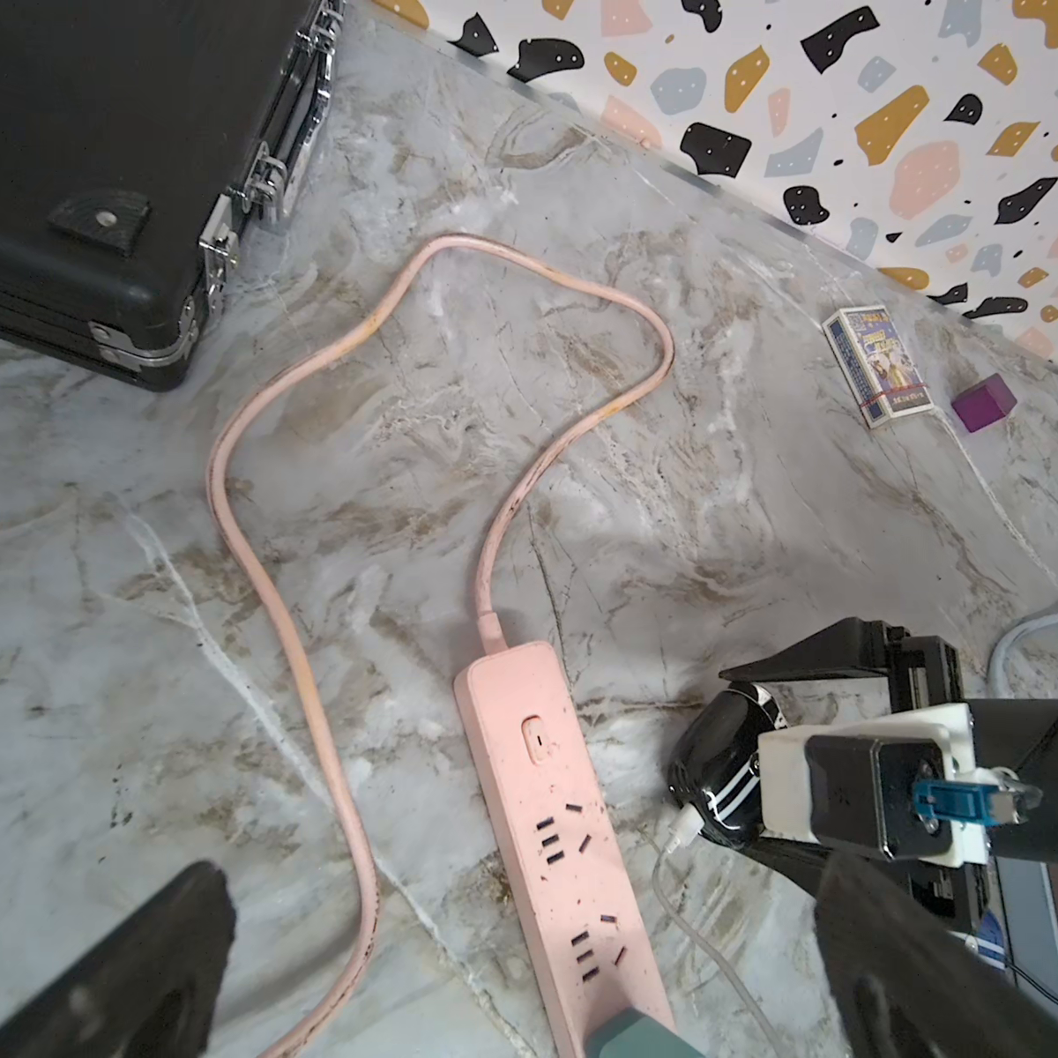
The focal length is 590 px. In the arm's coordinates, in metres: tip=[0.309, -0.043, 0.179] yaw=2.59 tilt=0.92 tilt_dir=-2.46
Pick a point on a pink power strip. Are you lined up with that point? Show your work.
Pink power strip: at (583, 927)
Where the gripper would land if lowered vertically: (359, 838)
Gap right in the picture ≈ 0.085 m
Gap up in the picture ≈ -0.031 m
Picture right, in the arm's axes = (cos(yaw), sin(yaw)) = (cos(2.59), sin(2.59)) = (-0.852, 0.524)
Picture up, in the arm's axes = (-sin(yaw), cos(yaw)) = (-0.524, -0.852)
Move = gap right · picture right + gap up · picture up = 0.085 · (-0.852, 0.524) + (-0.031) · (-0.524, -0.852) = (-0.056, 0.071) m
New position = tip + move = (0.309, -0.043) + (-0.056, 0.071) = (0.253, 0.028) m
Distance to move = √((-0.056)² + 0.071²) = 0.090 m
Lined up (within 0.02 m)? 0.090 ≥ 0.02, so no
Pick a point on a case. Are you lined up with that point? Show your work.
Case: at (13, 163)
Where the gripper would land if lowered vertically: (359, 838)
Gap right in the picture ≈ -0.144 m
Gap up in the picture ≈ 0.202 m
Picture right, in the arm's axes = (cos(yaw), sin(yaw)) = (cos(2.59), sin(2.59)) = (-0.852, 0.524)
Picture up, in the arm's axes = (-sin(yaw), cos(yaw)) = (-0.524, -0.852)
Move = gap right · picture right + gap up · picture up = -0.144 · (-0.852, 0.524) + 0.202 · (-0.524, -0.852) = (0.017, -0.248) m
New position = tip + move = (0.309, -0.043) + (0.017, -0.248) = (0.326, -0.291) m
Distance to move = √(0.017² + (-0.248)²) = 0.249 m
Lined up (within 0.02 m)? 0.249 ≥ 0.02, so no
